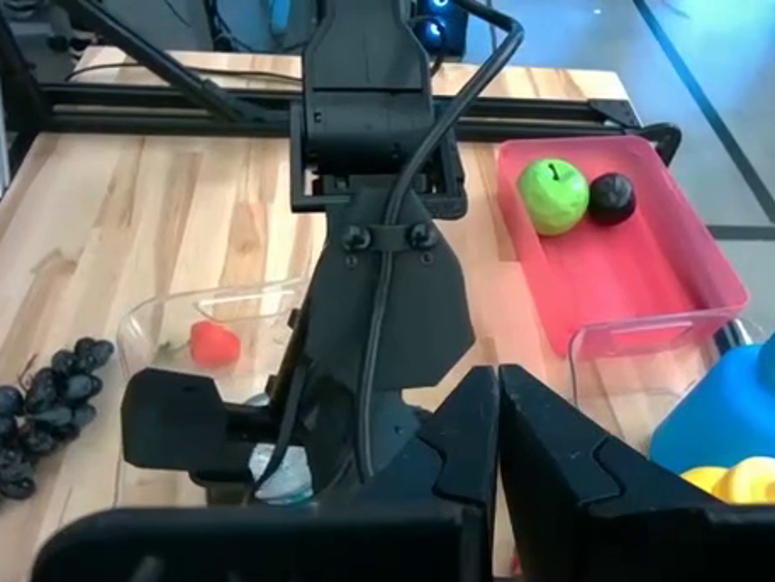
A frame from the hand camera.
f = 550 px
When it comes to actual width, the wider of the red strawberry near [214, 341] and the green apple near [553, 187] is the green apple.
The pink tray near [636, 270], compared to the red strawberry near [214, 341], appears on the right side in the image.
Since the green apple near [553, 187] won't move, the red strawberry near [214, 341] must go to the right in the image to meet it.
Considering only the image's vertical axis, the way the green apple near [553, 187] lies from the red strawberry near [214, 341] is up.
